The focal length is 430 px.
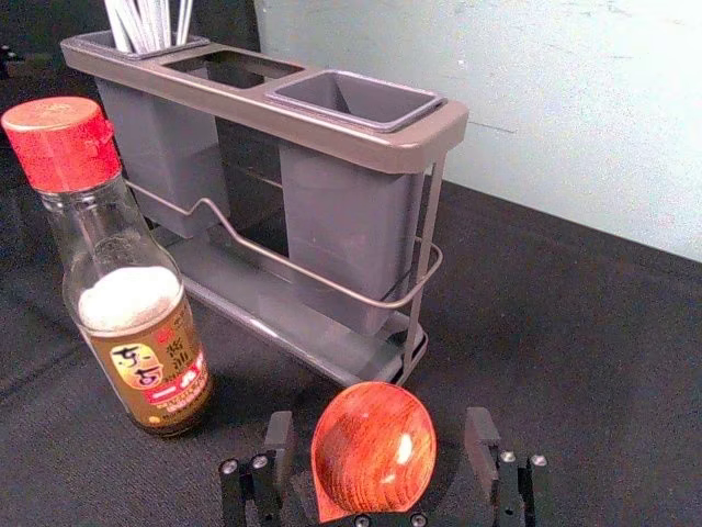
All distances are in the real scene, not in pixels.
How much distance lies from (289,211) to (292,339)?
0.276 ft

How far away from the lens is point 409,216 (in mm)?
211

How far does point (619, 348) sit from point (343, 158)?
0.247m

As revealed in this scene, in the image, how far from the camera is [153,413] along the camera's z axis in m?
0.211

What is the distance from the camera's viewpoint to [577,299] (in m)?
0.329

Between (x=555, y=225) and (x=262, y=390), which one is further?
(x=555, y=225)

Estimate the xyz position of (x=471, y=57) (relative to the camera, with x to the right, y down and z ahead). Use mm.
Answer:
(190, -325, 675)

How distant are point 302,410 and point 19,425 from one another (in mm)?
155

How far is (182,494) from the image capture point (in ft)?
0.695

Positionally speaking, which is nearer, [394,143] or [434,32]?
[394,143]

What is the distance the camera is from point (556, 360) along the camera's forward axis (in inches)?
11.21

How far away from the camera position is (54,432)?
233mm

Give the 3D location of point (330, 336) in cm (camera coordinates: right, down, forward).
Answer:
(-1.2, 4.5, 27.0)

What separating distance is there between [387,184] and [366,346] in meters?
0.117

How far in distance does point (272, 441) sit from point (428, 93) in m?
0.156

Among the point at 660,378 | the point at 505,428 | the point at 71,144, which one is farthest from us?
the point at 660,378

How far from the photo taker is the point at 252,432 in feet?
0.775

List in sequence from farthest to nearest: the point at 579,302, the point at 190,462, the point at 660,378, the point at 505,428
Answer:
1. the point at 579,302
2. the point at 660,378
3. the point at 505,428
4. the point at 190,462

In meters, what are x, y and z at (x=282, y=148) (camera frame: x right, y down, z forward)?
(-0.031, -0.053, 0.197)

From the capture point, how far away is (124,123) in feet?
0.878

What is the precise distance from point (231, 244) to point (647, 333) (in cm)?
31.4

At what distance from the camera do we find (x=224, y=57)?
242 mm

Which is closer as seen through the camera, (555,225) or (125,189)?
(125,189)
